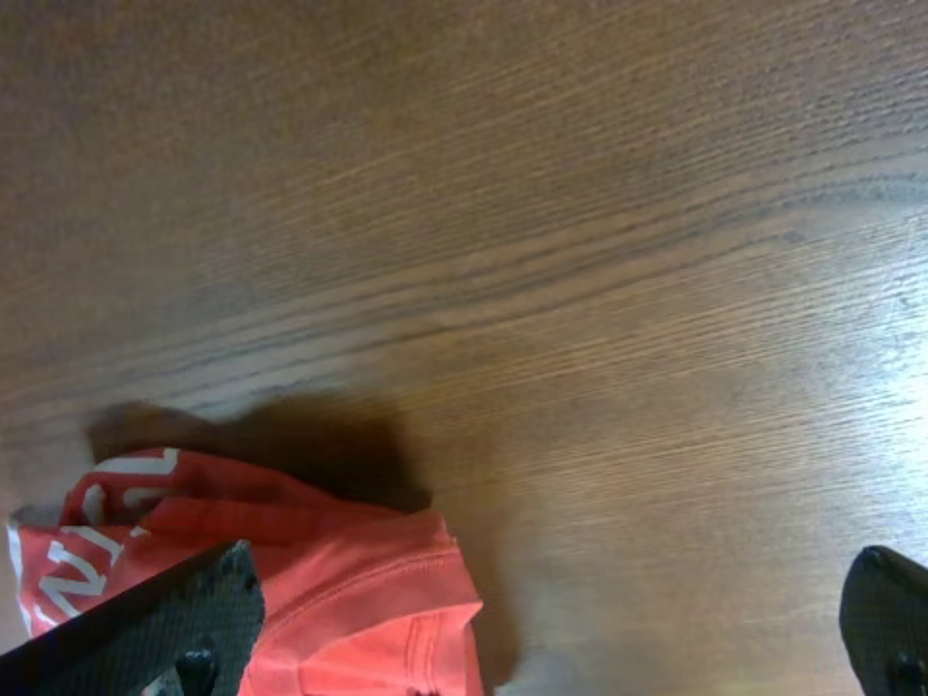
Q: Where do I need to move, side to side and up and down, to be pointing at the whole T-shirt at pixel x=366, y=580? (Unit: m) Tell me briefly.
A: Translate 0.069 m to the left and 0.103 m down.
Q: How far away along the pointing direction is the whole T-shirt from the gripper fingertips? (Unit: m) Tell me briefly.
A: It's 0.101 m.
